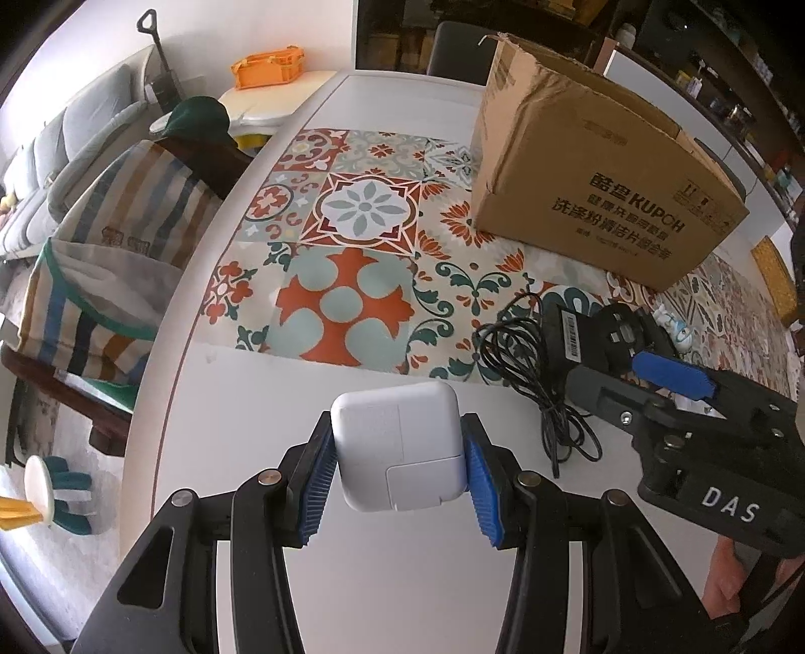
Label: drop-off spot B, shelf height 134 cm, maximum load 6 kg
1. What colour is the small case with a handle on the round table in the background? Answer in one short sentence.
The case is orange.
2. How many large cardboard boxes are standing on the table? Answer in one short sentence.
There is one large cardboard box on the table.
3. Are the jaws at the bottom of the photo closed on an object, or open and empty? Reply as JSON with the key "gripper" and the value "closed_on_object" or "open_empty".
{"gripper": "closed_on_object"}
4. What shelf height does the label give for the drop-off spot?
134 cm
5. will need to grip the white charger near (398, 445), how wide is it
approximately 0.043 m
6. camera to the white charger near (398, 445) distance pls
approximately 0.098 m
